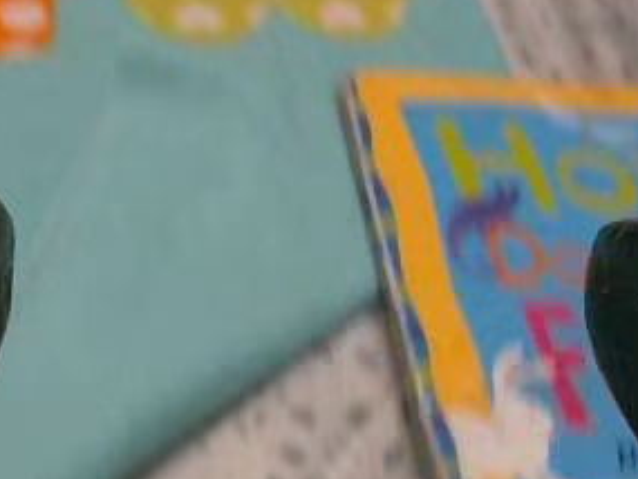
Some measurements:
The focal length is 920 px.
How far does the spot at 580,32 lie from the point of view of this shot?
about 15.9 inches
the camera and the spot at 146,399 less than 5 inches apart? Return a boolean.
false
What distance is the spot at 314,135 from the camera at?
about 12.8 inches
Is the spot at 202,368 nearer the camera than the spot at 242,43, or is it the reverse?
the spot at 202,368
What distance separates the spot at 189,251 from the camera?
about 11.1 inches
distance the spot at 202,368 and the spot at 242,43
about 6.1 inches
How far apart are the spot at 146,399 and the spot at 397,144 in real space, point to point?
about 5.2 inches
